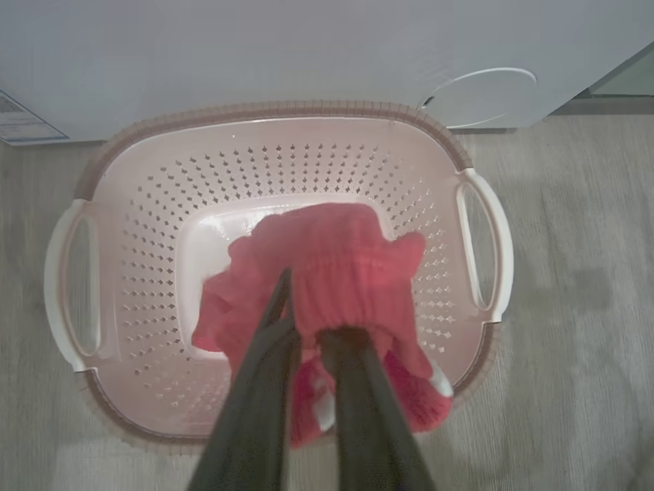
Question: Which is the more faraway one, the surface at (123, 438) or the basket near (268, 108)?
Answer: It would be the basket near (268, 108).

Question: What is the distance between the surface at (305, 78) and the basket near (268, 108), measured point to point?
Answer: approx 0.055 m

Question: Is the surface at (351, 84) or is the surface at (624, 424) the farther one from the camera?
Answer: The surface at (624, 424) is further.

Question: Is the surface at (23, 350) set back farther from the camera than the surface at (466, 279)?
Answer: yes

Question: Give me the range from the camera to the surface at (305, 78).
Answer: It's 0.295 m away.

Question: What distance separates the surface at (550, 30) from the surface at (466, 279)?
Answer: Around 0.202 m.

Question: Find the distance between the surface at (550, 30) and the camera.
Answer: Roughly 0.257 m from the viewpoint.

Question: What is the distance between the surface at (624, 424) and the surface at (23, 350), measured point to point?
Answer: 0.735 m or so.

